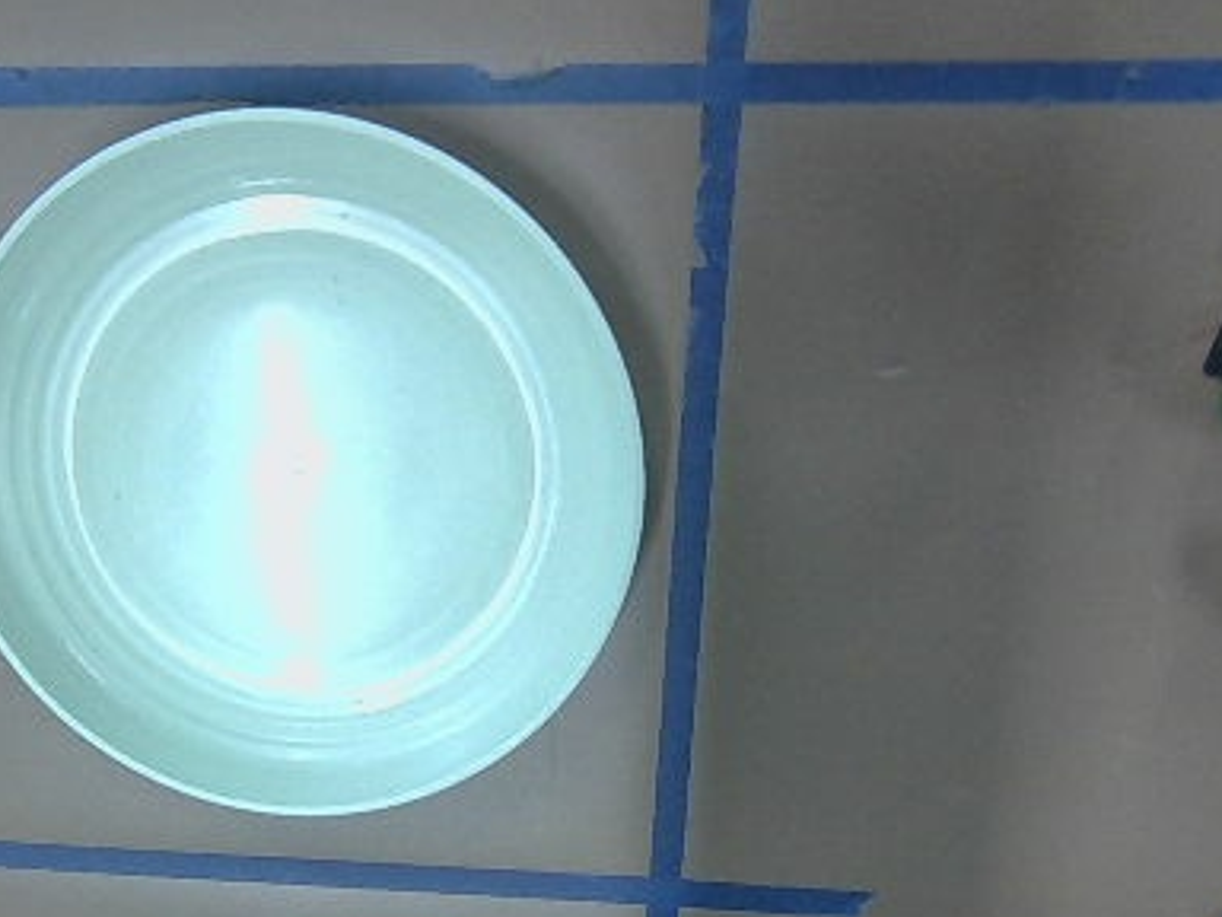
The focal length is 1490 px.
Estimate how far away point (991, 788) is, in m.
0.440
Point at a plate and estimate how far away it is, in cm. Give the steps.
Pixel: (294, 440)
Edges: (289, 113), (289, 813)
Span in the image = 813 - 113 = 700 px
True span ~ 19.5 cm
Distance from the camera = focal length * true span / span in the image = 1490 * 19.5 / 700 = 41.5 cm
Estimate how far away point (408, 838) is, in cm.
47.0
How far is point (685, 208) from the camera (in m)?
0.393
